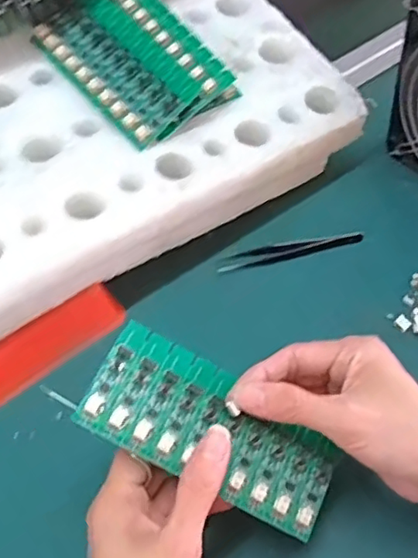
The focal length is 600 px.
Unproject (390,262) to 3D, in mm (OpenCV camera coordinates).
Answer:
(147, -11, 481)

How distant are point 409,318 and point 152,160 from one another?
0.711 feet

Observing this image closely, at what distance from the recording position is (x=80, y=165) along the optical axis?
0.43 meters

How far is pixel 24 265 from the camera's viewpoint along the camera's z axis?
1.284ft

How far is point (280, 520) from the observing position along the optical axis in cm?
30.5

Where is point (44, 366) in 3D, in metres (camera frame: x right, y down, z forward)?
(-0.119, 0.066, 0.440)

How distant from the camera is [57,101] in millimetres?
459

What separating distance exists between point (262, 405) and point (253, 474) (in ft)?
0.13

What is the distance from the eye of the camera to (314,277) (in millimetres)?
485

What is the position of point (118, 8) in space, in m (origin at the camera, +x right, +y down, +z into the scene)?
(-0.064, -0.192, 0.466)

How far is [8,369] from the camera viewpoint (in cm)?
42.7

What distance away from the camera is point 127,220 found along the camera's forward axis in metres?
0.42

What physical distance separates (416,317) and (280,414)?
17.7 cm

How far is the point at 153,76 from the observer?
0.44m

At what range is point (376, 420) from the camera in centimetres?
29.1
